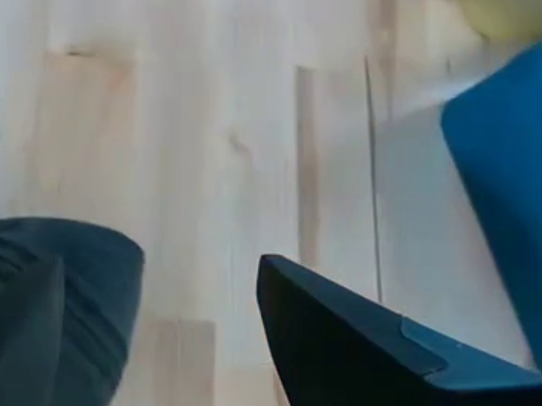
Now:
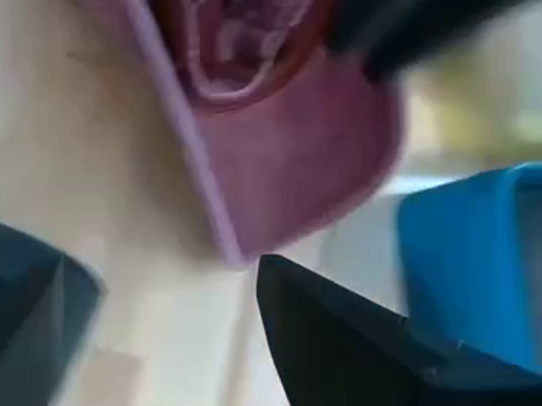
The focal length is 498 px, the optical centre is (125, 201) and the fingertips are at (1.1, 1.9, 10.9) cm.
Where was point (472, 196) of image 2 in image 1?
[512, 85]
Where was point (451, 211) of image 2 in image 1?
[493, 107]
